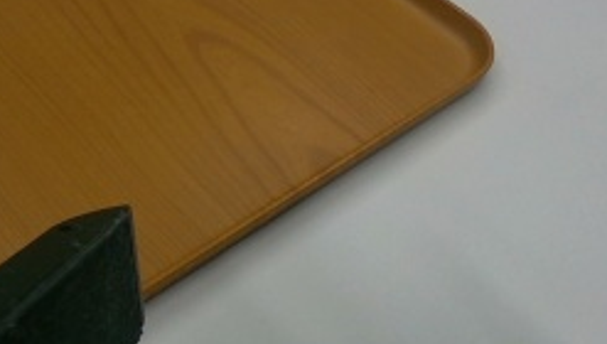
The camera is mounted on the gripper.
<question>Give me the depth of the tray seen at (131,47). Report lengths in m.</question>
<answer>0.273 meters.</answer>
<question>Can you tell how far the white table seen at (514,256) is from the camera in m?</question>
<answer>0.211 meters.</answer>
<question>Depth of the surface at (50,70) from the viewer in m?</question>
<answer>0.263 meters.</answer>
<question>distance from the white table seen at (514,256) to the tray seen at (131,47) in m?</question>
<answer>0.205 meters.</answer>
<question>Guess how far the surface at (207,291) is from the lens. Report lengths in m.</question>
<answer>0.199 meters.</answer>
